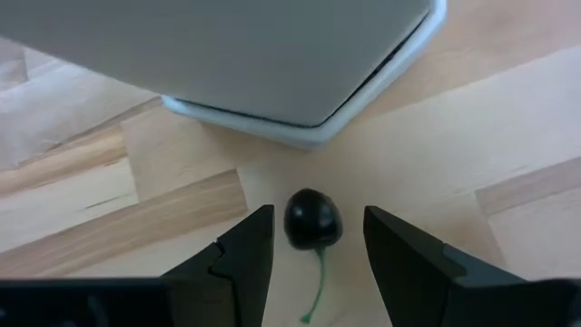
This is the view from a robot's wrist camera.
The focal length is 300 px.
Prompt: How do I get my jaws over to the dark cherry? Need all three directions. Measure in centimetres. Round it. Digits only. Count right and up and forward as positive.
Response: 0, -1, 1

